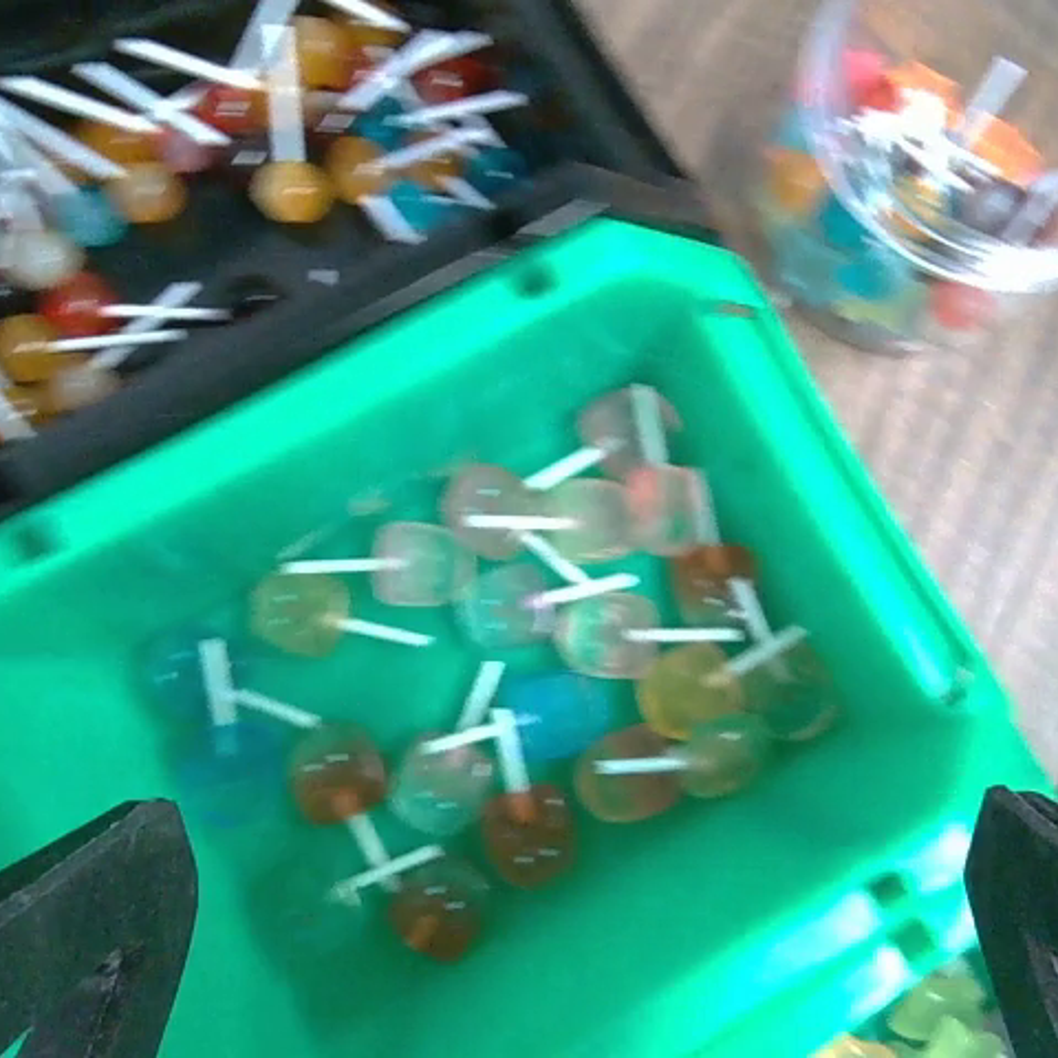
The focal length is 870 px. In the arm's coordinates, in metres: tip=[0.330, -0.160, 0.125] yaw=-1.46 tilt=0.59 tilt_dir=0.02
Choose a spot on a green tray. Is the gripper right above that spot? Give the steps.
Green tray: pixel (752, 924)
Going straight down, the gripper lands at: (555, 758)
Offset right in the picture ≈ 0.028 m
Offset up in the picture ≈ -0.020 m
Picture right, in the arm's axes = (cos(yaw), sin(yaw)) = (cos(-1.46), sin(-1.46)) = (0.111, -0.994)
Picture up, in the arm's axes = (-sin(yaw), cos(yaw)) = (0.994, 0.111)
Move = offset right · picture right + offset up · picture up = 0.028 · (0.111, -0.994) + (-0.020) · (0.994, 0.111) = (-0.017, -0.030) m
New position = tip + move = (0.330, -0.160) + (-0.017, -0.030) = (0.313, -0.190) m
Distance to move = √((-0.017)² + (-0.030)²) = 0.034 m
Lined up (within 0.02 m)? 0.034 ≥ 0.02, so no
